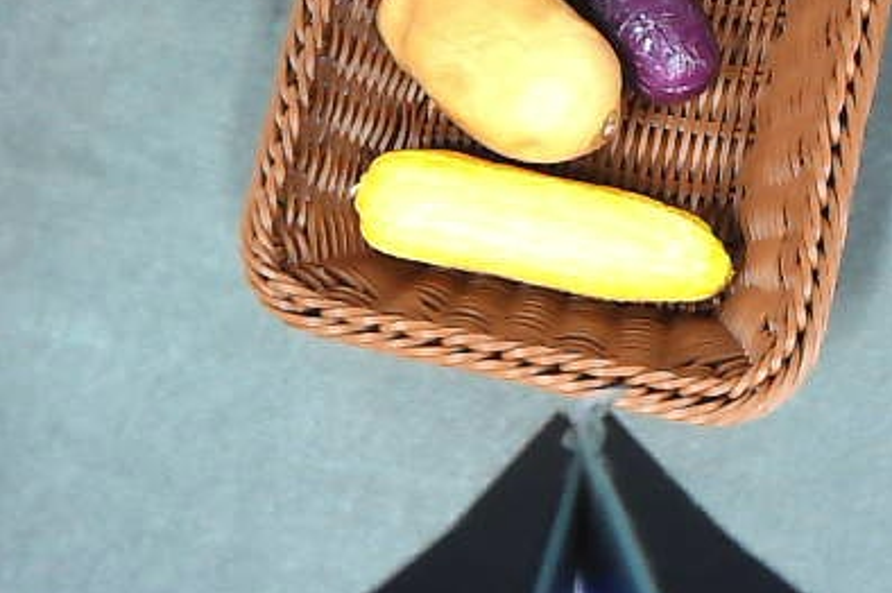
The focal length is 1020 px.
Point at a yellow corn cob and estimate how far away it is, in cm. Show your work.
Location: (542, 227)
Endpoints: (357, 190), (731, 269)
Apparent size = √((731 − 357)² + (269 − 190)²) = 382 px
Actual size ≈ 13.0 cm
Depth = focal length × actual size / apparent size = 1020 × 13.0 / 382 = 34.7 cm
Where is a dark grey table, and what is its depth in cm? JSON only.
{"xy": [78, 37], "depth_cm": 42.2}
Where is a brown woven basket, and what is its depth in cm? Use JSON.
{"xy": [863, 37], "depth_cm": 32.5}
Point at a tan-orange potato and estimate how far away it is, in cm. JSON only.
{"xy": [501, 50], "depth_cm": 32.5}
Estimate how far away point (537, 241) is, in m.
0.339
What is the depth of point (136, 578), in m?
0.391
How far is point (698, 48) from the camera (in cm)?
34.5
